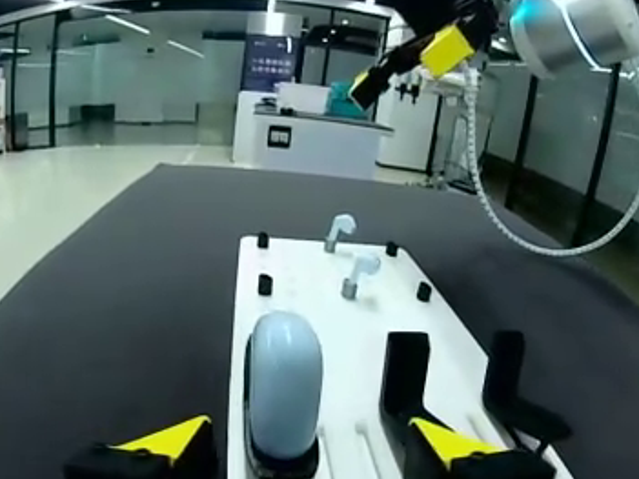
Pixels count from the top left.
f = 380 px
Jaw opening for the case?

About 0.9 in

Depth of the case from the viewer?

About 4.5 in

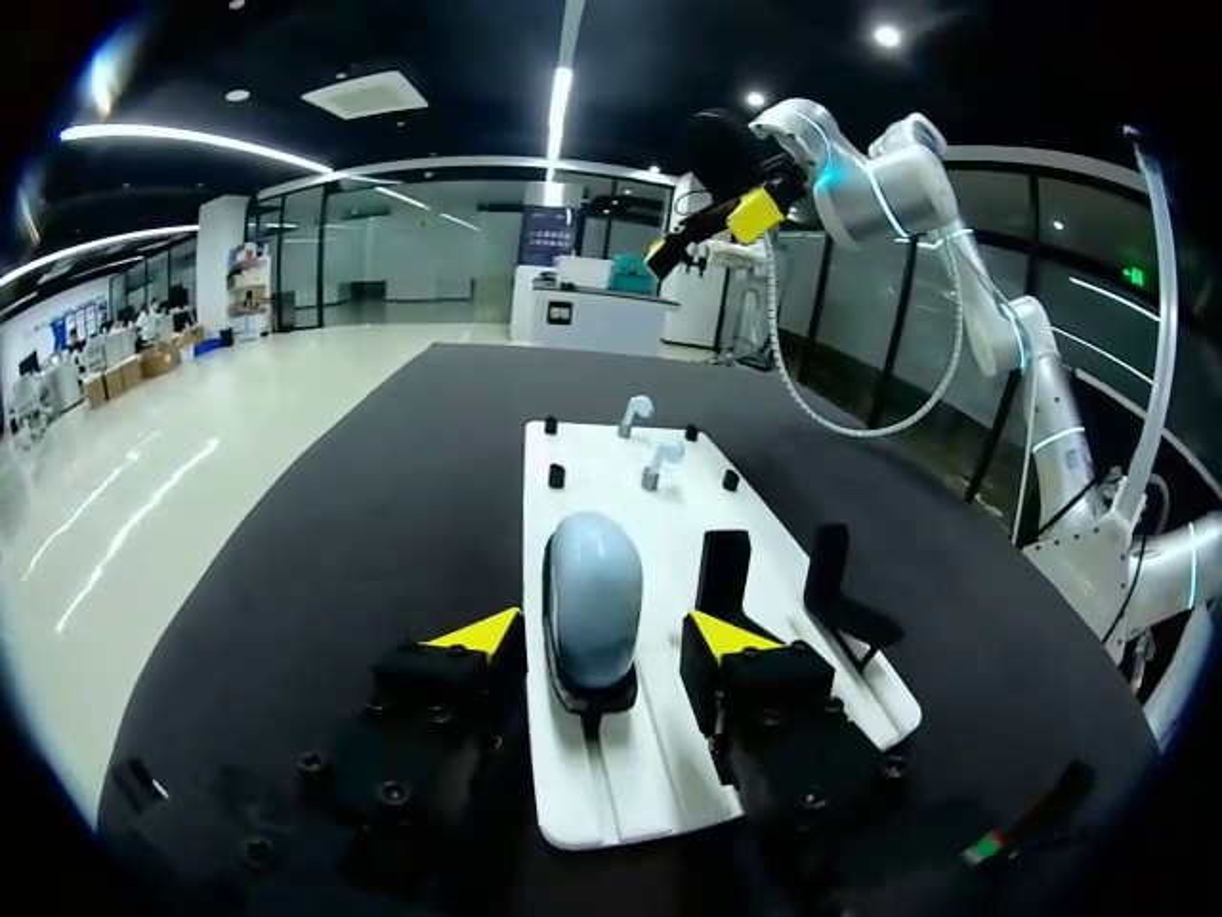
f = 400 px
Jaw opening for the pale blue case?

About 1.0 in

Depth of the pale blue case from the viewer?

About 3.8 in

